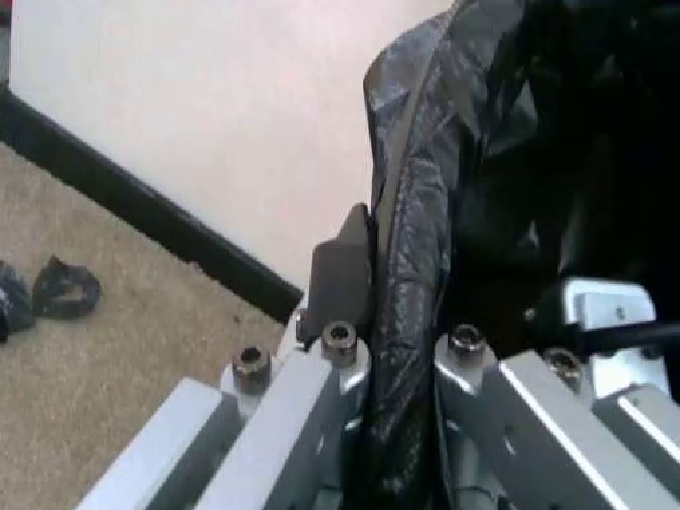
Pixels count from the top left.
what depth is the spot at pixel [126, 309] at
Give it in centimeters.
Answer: around 48.9 cm
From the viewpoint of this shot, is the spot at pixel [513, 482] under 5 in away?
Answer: yes
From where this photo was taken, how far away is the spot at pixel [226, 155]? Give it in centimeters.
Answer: around 50.6 cm
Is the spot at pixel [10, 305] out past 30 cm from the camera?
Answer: yes
